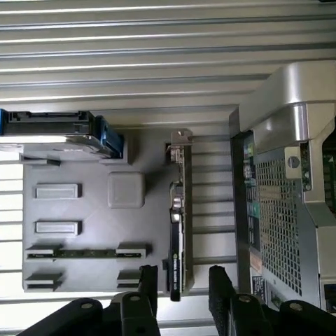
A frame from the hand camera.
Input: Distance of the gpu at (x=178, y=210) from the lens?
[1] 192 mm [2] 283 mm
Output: 2
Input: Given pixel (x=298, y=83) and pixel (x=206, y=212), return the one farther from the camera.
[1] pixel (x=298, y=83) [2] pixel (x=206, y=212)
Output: 2
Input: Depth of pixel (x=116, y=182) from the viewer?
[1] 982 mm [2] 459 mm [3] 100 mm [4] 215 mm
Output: 4
